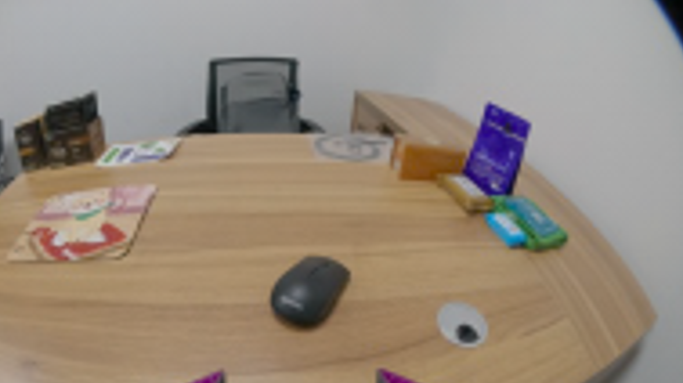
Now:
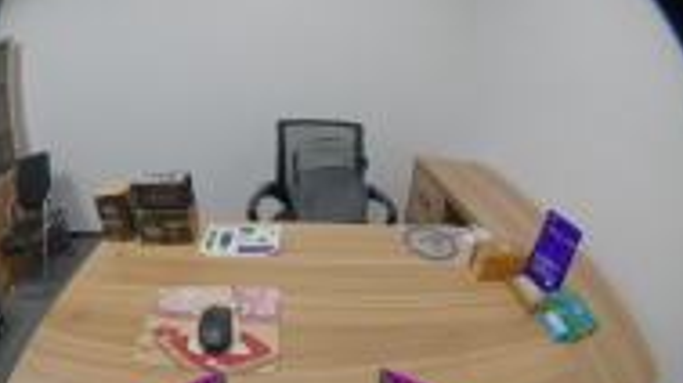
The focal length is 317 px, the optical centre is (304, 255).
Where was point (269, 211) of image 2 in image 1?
hidden
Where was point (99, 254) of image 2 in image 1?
[15, 184]
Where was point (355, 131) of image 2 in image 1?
[290, 66]
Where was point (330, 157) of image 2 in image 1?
[260, 89]
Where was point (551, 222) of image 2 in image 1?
[490, 116]
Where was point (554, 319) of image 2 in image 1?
[505, 222]
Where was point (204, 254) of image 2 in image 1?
[99, 166]
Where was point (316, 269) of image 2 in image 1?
[204, 167]
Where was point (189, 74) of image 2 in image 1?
[131, 28]
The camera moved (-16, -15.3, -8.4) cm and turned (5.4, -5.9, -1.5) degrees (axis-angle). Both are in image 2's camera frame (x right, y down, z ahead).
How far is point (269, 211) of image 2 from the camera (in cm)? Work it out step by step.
Match in image 1: hidden, so can't triangulate
Depth ≈ 201.3 cm
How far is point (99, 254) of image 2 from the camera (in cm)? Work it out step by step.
Match in image 1: (15, 184)
Lens distortion: too large to triangulate
Depth ≈ 72.1 cm
